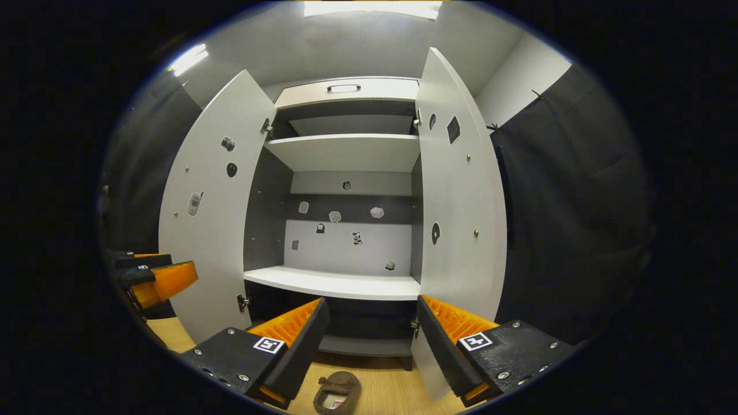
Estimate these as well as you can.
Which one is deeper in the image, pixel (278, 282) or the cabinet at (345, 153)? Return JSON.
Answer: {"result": "cabinet at (345, 153)"}
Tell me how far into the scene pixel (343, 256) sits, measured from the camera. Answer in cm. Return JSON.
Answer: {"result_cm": 67.8}
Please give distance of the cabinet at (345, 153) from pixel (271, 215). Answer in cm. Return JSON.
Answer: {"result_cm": 35.2}
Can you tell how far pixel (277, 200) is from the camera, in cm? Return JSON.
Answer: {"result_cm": 61.8}
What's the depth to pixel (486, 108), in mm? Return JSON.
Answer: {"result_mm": 1320}
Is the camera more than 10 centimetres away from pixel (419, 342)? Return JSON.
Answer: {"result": true}
